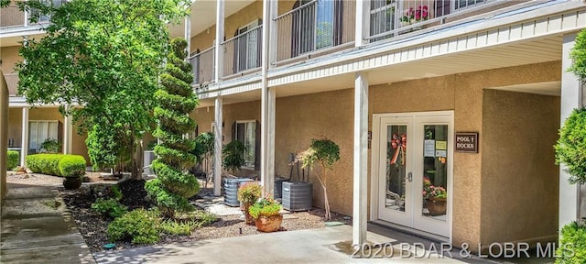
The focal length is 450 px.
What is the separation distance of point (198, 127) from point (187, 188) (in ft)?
37.1

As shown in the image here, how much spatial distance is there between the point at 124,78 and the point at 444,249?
24.3ft

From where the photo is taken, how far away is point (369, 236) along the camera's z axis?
335 inches

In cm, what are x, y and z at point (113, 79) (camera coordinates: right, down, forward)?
(-394, -115, 973)

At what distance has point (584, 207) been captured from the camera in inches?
165

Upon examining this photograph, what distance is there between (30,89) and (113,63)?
1.82 meters

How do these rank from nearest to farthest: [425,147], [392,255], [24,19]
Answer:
[392,255] < [425,147] < [24,19]

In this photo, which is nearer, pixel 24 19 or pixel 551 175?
pixel 551 175

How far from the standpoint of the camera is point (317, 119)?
38.3 ft

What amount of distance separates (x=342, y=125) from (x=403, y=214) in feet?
8.52

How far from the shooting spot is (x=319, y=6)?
444 inches

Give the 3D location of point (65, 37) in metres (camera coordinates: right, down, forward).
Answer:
(-4.83, -2.01, 9.45)

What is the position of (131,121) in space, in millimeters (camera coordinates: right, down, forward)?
(-3728, -243, 10266)

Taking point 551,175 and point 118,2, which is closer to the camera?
point 551,175

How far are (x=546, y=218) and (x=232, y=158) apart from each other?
913 cm

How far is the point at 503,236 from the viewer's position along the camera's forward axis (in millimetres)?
7730

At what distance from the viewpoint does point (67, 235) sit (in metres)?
8.49

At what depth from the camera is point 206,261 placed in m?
6.75

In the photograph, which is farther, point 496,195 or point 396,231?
point 396,231

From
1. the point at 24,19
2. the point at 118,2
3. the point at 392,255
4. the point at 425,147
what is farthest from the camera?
the point at 24,19

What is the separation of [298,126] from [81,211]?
604 cm

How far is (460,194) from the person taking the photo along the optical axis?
7.85m

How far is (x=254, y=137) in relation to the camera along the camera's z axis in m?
15.2
